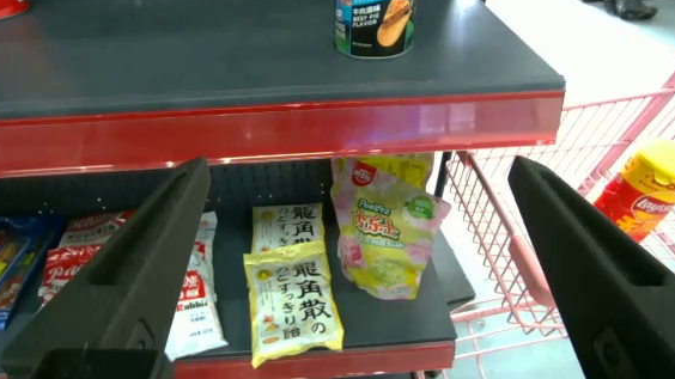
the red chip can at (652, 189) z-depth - 43.6 cm
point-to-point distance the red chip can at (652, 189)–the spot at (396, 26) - 35.4 cm
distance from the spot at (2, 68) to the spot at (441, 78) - 35.9 cm
